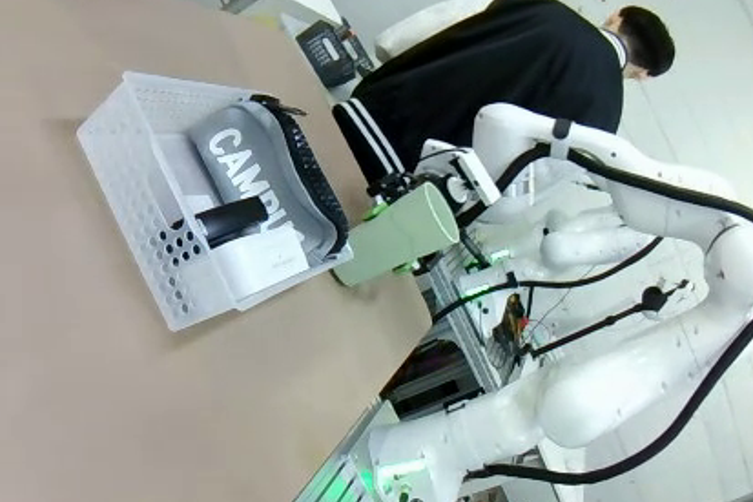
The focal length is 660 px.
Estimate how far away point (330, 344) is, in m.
0.784
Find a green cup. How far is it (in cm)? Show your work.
Pixel: (416, 227)
Edge pixels: (379, 214), (404, 264)
Size in the image = √((404 − 379)² + (264 − 214)²) = 56 px
Real size ≈ 7.1 cm
Depth = focal length × real size ÷ size in the image = 660 × 7.1 ÷ 56 = 83.7 cm
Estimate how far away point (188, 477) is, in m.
0.494
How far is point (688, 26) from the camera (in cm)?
227.0
